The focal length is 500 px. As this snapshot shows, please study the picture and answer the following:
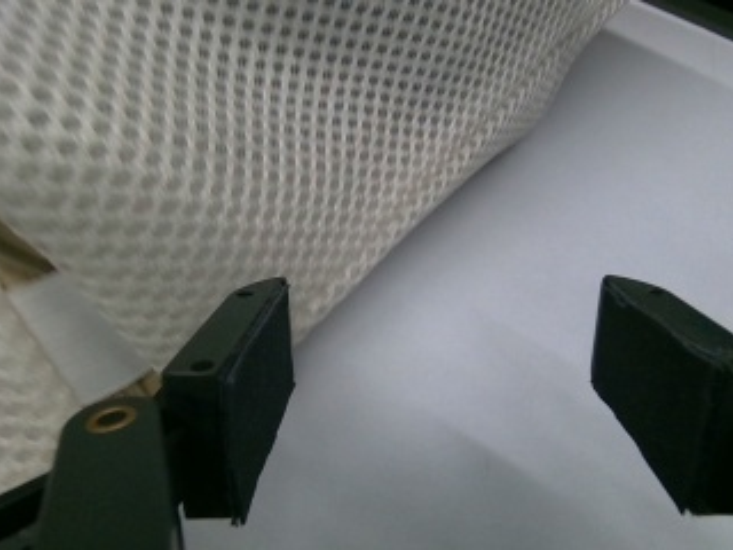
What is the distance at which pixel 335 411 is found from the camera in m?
0.134

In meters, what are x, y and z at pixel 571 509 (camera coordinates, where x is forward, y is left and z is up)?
(0.127, -0.054, -0.062)

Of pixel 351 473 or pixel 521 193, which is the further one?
pixel 521 193

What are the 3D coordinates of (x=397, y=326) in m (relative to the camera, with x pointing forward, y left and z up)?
(0.154, -0.010, -0.016)

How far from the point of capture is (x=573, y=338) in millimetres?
163

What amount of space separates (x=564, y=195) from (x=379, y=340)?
11.6cm

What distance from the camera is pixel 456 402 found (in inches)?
5.55

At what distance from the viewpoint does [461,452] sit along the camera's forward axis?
0.132 m

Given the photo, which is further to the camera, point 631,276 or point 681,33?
point 681,33

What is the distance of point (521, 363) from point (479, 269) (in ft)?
0.124

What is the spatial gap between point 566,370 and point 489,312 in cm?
3.0

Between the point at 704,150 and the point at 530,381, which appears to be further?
the point at 704,150

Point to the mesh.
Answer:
(234, 147)

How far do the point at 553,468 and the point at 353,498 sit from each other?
0.056 metres

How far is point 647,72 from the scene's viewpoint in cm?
30.8

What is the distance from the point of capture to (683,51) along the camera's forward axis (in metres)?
0.343

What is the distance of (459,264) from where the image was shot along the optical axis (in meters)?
0.175

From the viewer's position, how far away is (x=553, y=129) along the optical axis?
0.244 m
